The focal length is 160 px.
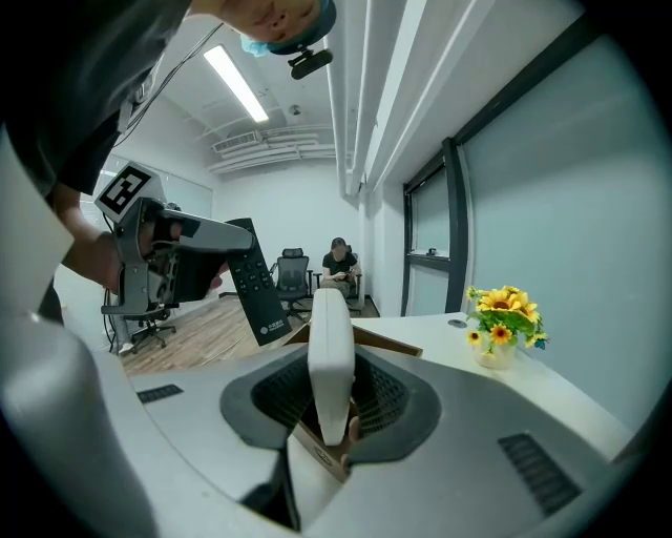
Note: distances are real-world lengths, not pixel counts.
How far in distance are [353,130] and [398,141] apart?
168.1cm

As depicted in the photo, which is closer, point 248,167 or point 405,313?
point 405,313

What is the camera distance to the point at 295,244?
3012 millimetres

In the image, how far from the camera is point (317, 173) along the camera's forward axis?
9.224 feet

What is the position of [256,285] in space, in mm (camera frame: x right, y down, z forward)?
(-91, 22, 174)

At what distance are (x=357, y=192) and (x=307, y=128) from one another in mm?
1433

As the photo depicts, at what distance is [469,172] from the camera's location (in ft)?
2.469

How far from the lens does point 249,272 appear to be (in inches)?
6.81

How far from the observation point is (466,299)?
88.6cm

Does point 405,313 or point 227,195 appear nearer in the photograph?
point 405,313

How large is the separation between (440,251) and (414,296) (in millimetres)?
763

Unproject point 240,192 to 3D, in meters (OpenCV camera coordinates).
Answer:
(-2.005, -1.574, 2.947)

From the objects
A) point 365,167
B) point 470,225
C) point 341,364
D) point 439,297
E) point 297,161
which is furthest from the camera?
point 297,161

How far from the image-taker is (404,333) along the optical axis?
45.0cm

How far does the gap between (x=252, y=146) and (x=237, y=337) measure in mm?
3054

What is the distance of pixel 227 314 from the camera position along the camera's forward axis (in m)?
2.255

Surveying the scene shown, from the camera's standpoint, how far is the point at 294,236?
299.6 centimetres

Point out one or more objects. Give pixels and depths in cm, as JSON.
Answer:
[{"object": "seated person", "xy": [338, 264], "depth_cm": 196.9}, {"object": "black remote", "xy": [257, 278], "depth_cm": 17.6}, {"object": "white remote", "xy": [328, 358], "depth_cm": 7.1}, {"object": "container", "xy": [383, 342], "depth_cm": 23.2}]
